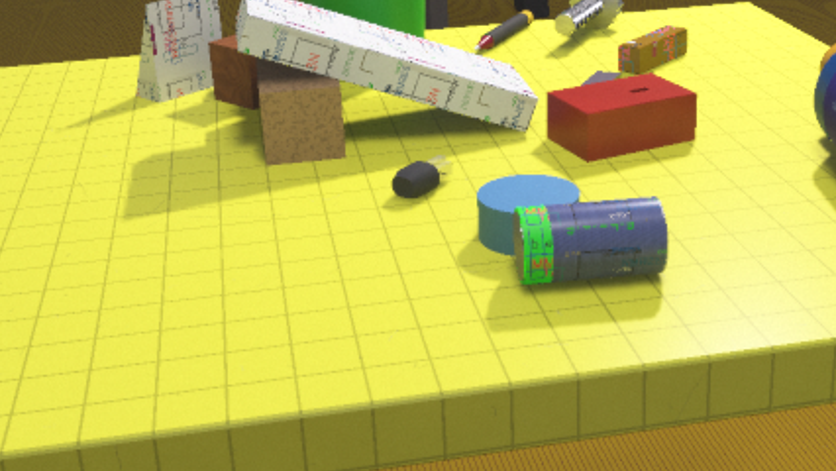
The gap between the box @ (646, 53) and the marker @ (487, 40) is 10.1 cm.
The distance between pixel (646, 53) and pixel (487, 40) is 12.0 cm.
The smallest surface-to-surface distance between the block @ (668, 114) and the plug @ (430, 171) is 7.3 cm.
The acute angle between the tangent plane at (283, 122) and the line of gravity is 0 deg.
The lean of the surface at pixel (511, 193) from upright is 90 deg.
